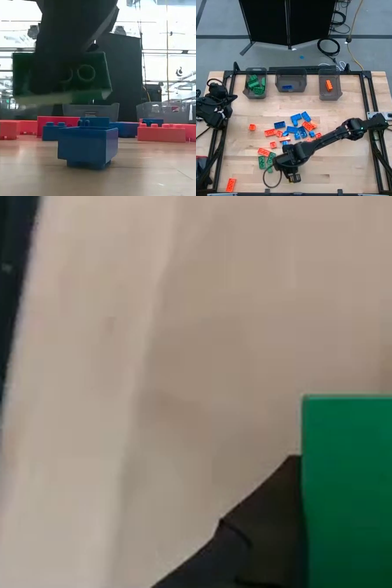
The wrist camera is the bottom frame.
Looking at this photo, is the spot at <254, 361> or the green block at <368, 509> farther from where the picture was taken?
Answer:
The spot at <254, 361> is farther.
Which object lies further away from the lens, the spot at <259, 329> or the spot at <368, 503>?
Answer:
Probably the spot at <259, 329>.
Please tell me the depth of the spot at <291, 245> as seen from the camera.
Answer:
Depth: 6.0 inches.
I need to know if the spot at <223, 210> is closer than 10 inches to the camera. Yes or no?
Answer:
yes
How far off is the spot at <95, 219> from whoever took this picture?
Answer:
About 7.0 inches.
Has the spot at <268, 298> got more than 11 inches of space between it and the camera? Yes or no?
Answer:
no
